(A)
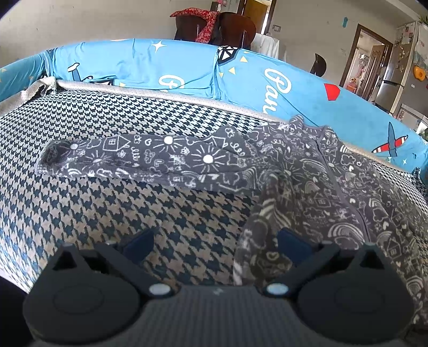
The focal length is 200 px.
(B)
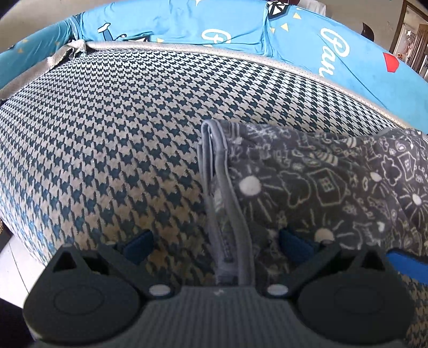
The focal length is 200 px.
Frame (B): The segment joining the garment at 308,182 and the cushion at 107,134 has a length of 9.6 inches.
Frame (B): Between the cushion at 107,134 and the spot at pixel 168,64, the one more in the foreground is the cushion at 107,134.
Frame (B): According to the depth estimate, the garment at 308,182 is 6.6 inches from the camera.
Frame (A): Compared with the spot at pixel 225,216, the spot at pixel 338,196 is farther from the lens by 2.5 inches.
